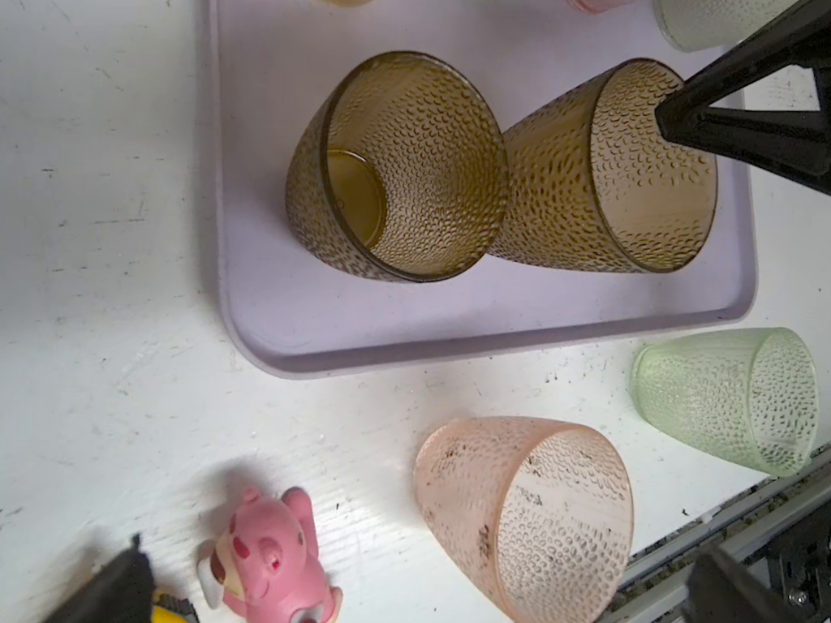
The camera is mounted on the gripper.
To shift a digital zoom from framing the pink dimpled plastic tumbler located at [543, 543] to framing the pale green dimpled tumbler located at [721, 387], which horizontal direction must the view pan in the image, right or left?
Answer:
right
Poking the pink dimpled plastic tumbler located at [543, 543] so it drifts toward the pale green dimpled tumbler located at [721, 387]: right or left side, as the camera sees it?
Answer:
left
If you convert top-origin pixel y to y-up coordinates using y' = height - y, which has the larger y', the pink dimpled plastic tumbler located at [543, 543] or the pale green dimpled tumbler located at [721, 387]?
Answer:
the pale green dimpled tumbler
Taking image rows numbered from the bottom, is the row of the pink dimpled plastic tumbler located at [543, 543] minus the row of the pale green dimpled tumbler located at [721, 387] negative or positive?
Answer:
negative
